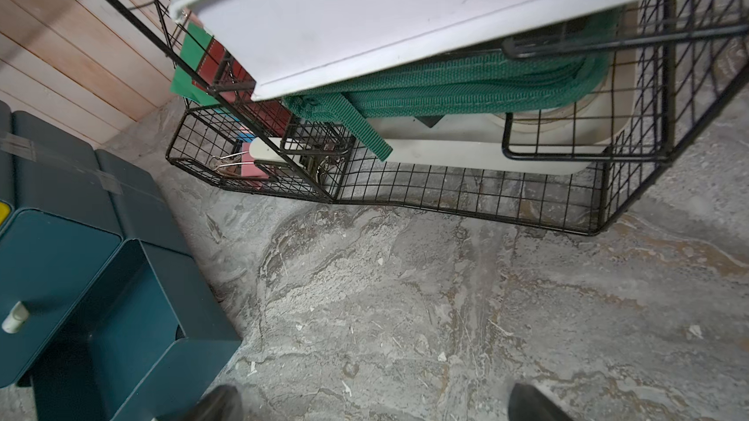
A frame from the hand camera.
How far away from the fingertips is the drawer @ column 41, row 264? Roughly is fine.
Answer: Approx. 0.34 m
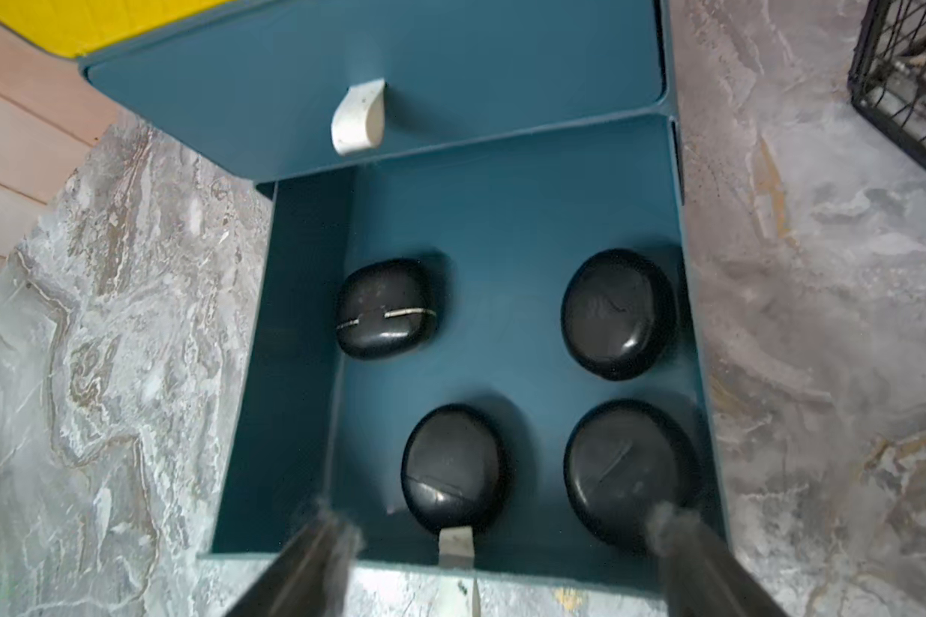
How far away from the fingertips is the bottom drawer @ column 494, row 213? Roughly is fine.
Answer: Approx. 0.18 m
